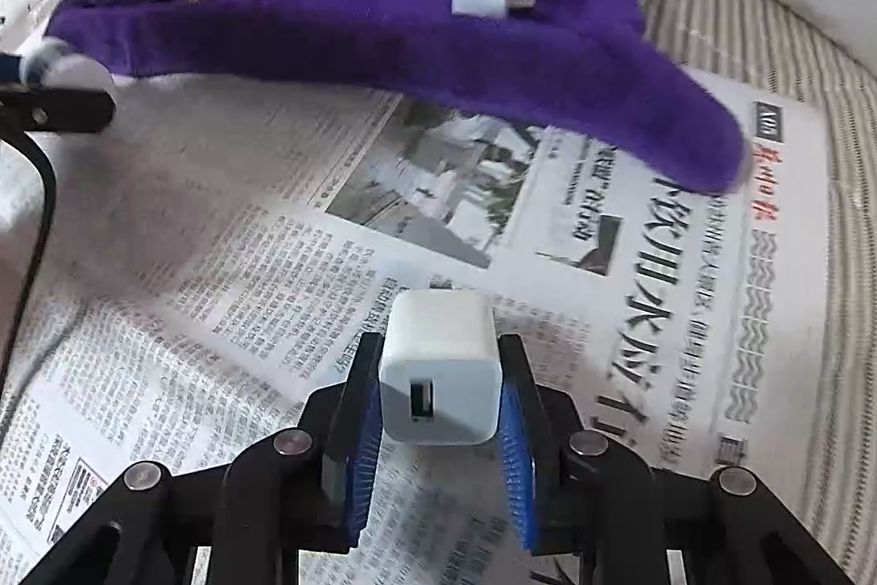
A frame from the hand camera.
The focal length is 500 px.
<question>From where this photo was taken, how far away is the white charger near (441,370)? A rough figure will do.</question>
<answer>Approx. 10 centimeters.</answer>
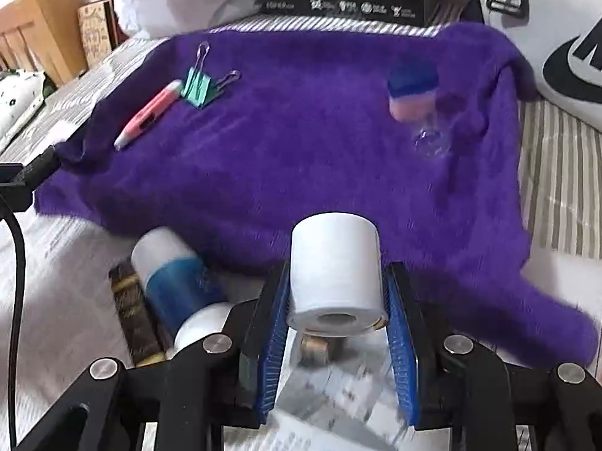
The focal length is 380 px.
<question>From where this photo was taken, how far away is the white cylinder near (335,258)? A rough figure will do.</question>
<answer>Approx. 11 centimeters.</answer>
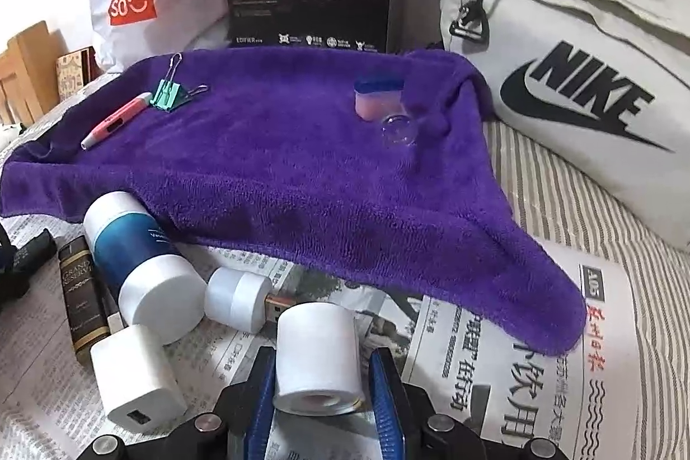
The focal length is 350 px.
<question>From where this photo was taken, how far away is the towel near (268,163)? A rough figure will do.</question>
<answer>Approx. 20 centimeters.</answer>
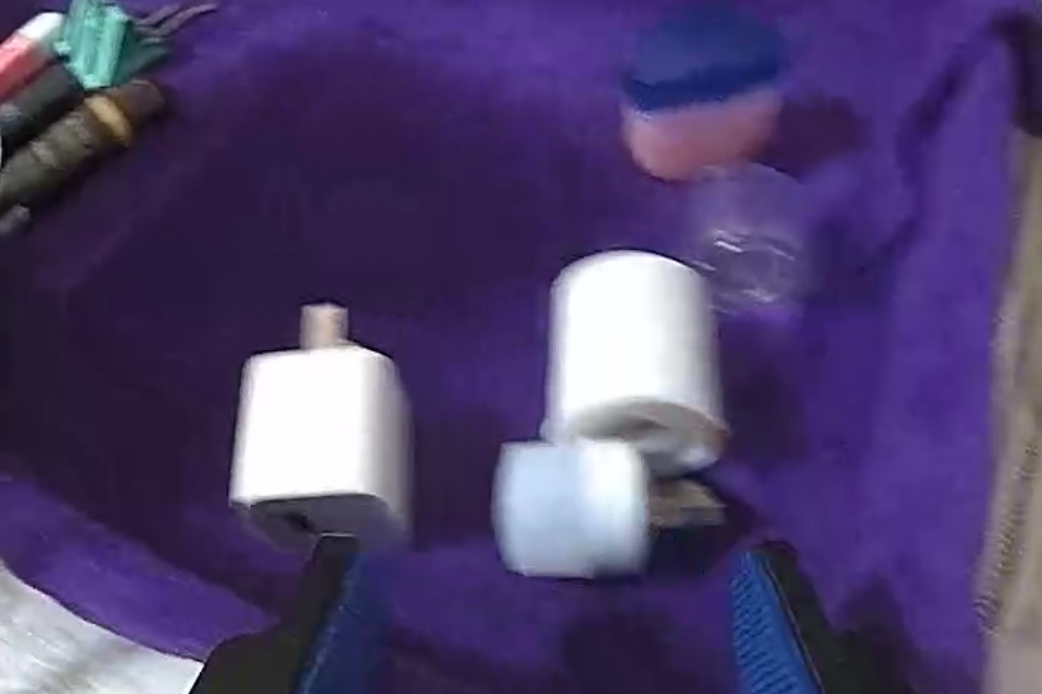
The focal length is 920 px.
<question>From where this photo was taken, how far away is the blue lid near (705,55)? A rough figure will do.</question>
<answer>Approx. 19 centimeters.</answer>
